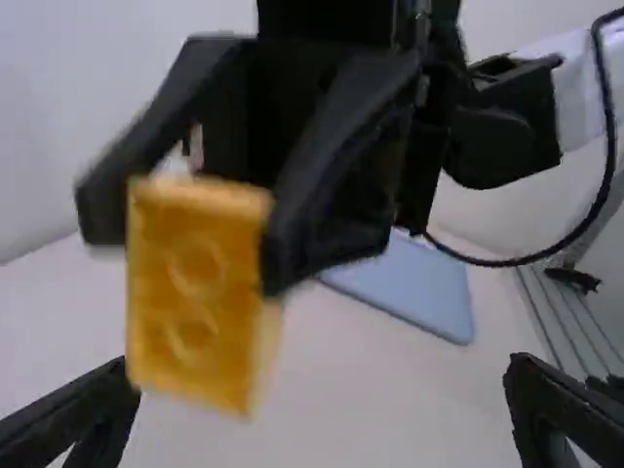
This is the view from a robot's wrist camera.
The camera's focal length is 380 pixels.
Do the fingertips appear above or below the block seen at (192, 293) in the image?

below

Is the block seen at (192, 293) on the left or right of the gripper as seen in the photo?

left

